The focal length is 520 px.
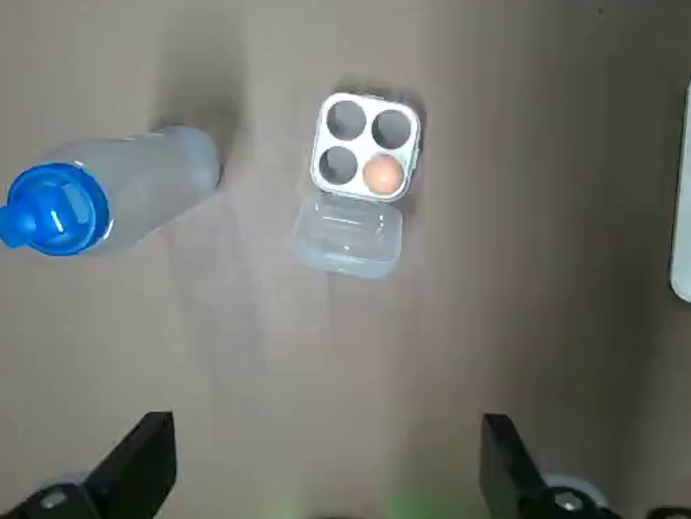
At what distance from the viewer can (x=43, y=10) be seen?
1.786 ft

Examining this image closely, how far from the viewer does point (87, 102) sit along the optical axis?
57.0 cm

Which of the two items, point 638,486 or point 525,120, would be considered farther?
point 638,486

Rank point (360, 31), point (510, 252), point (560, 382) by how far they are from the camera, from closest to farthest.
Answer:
point (360, 31) → point (510, 252) → point (560, 382)

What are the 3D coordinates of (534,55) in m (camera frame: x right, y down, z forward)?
(0.196, -0.212, 0.529)

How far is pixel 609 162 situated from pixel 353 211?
0.933 ft

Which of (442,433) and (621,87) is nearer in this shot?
(621,87)

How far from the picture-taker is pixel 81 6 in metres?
0.541

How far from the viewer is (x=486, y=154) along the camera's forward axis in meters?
0.561

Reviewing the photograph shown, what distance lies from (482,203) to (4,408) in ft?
2.176

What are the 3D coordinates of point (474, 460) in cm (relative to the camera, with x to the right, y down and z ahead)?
(16.9, 26.3, 67.7)

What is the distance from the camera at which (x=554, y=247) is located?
0.587 meters

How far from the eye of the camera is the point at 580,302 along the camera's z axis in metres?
0.605

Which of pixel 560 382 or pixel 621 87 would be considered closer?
pixel 621 87

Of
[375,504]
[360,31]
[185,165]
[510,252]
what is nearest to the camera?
[185,165]

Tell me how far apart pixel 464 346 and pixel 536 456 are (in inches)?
7.36

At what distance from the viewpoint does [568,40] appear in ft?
1.717

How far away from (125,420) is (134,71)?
0.436 metres

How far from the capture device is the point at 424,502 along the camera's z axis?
2.297 ft

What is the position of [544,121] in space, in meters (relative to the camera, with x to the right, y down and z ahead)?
(0.212, -0.148, 0.548)

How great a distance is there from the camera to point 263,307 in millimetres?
630

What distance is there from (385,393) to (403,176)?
283mm

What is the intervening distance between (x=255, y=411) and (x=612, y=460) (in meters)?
0.467
